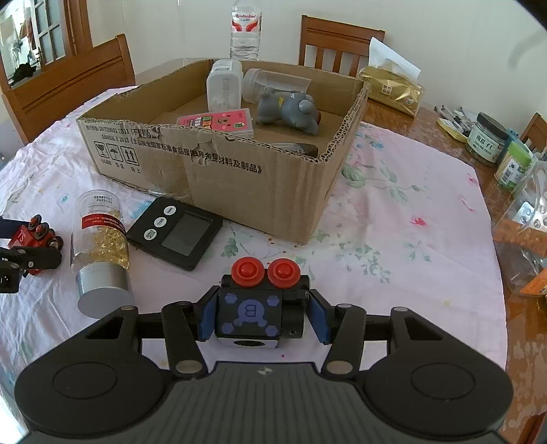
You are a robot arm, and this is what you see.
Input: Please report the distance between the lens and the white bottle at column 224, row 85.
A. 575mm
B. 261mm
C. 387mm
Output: B
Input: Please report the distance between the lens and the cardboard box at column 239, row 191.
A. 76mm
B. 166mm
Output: B
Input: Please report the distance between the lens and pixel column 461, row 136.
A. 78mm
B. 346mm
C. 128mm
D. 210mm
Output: B
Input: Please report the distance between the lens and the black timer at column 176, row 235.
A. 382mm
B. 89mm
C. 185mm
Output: C
